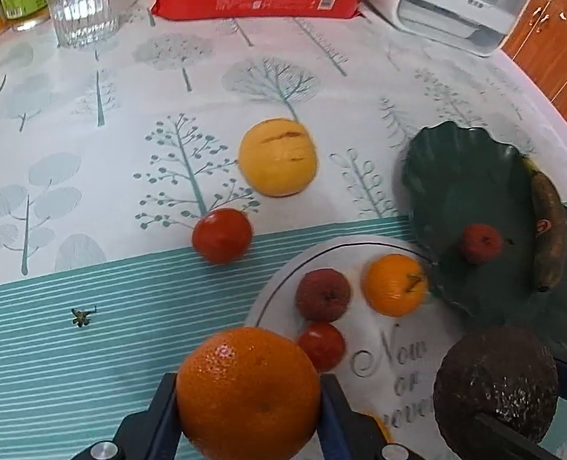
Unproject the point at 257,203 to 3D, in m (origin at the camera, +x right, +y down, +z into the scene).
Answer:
(-0.018, -0.018, 0.252)

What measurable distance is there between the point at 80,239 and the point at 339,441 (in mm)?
204

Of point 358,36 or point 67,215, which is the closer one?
point 67,215

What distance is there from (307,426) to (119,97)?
0.307 metres

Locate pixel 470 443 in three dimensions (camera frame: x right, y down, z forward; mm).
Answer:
(74, 76, 106)

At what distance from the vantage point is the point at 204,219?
208 mm

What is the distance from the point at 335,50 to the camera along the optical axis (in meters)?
0.400

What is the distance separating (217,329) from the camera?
200mm

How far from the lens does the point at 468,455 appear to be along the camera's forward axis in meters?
0.106

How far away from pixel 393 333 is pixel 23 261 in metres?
0.250

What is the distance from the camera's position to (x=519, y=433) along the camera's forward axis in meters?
0.091

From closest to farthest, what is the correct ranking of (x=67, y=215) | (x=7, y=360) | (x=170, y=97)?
(x=7, y=360) → (x=67, y=215) → (x=170, y=97)

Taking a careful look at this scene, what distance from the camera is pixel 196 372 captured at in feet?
0.301

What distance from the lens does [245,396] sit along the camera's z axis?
0.087 metres

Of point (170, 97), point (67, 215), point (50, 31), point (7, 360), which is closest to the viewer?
point (7, 360)

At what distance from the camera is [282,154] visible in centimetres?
22.0

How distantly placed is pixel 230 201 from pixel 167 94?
0.437 feet

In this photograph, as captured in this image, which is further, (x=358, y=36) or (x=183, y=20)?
(x=358, y=36)

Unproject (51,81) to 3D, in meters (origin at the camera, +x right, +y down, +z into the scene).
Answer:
(-0.227, -0.165, 0.293)

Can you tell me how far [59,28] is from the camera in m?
0.310

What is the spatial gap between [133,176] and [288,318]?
0.148 metres

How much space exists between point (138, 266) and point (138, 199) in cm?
5.2

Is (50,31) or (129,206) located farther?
(50,31)
